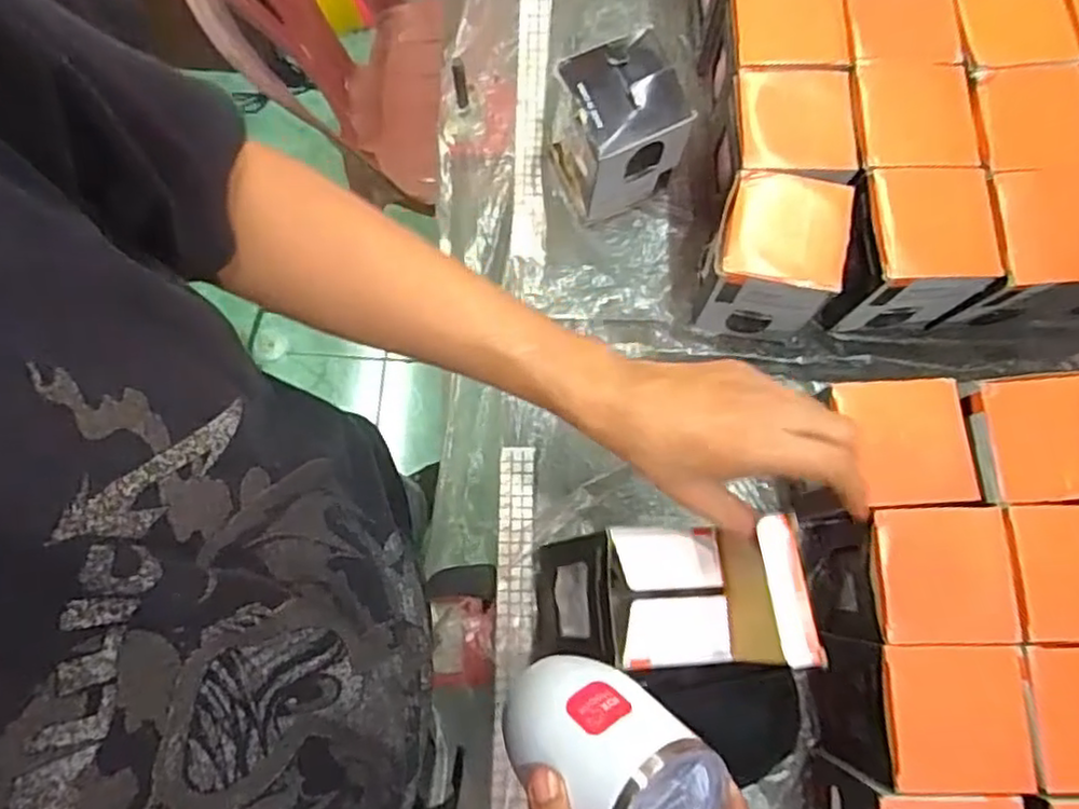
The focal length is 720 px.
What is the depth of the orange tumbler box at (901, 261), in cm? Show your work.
Opposite edges: (824, 326), (984, 171)
Actual size: about 18.6 cm
Apparent size = sqrt((984 - 824)^2 + (326 - 171)^2) = 223 px
Distance from the camera = focal length * actual size / apparent size = 720 * 18.6 / 223 = 60.1 cm
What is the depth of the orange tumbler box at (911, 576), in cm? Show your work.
Opposite edges: (808, 579), (1015, 575)
Actual size: about 15.6 cm
Apparent size = sqrt((1015 - 808)^2 + (579 - 575)^2) = 207 px
Distance from the camera = focal length * actual size / apparent size = 720 * 15.6 / 207 = 54.3 cm
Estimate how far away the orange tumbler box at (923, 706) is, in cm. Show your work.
Opposite edges: (817, 711), (1029, 724)
Actual size: about 15.6 cm
Apparent size = sqrt((1029 - 817)^2 + (724 - 711)^2) = 212 px
Distance from the camera = focal length * actual size / apparent size = 720 * 15.6 / 212 = 53.0 cm
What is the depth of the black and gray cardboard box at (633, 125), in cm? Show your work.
Opposite edges: (589, 48), (650, 196)
Actual size: about 13.9 cm
Apparent size = sqrt((650 - 589)^2 + (196 - 48)^2) = 160 px
Distance from the camera = focal length * actual size / apparent size = 720 * 13.9 / 160 = 62.5 cm
